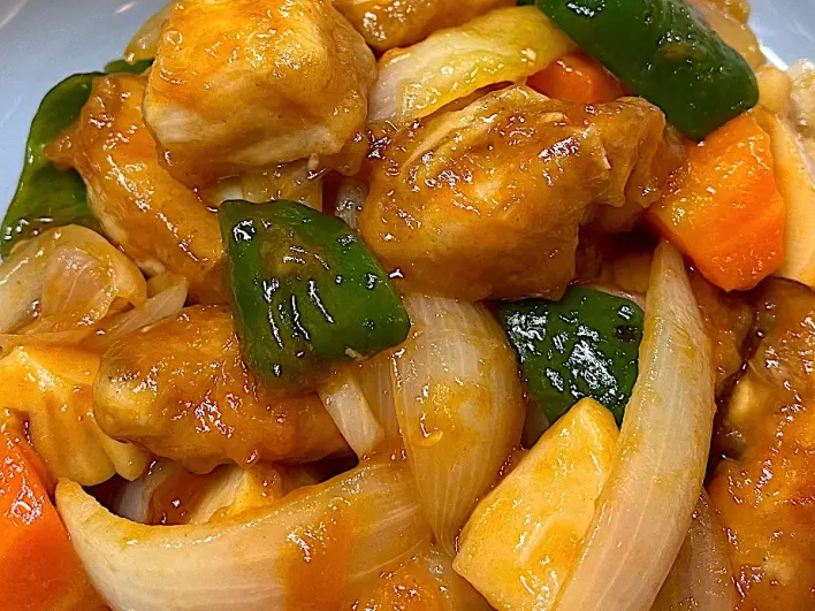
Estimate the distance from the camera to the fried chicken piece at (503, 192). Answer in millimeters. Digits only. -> 271
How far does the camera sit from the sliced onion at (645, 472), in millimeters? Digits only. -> 258
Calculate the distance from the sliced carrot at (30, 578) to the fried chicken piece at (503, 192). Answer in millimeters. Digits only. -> 105
